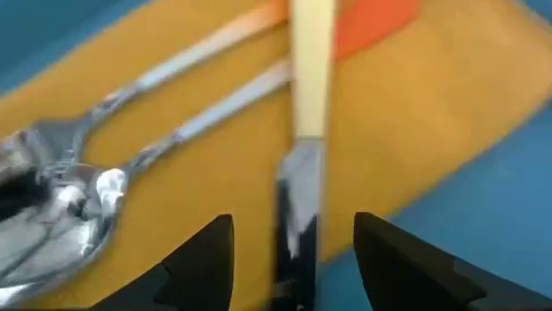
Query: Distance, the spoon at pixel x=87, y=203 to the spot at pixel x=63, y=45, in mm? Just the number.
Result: 70
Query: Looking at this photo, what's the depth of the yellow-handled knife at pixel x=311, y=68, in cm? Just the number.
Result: 12.8
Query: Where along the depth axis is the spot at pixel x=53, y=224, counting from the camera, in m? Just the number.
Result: 0.117
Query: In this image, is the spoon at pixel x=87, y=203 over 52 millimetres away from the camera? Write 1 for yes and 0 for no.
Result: 1
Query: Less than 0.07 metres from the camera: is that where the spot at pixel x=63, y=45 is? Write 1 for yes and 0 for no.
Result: 0
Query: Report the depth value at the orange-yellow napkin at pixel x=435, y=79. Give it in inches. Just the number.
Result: 5.4
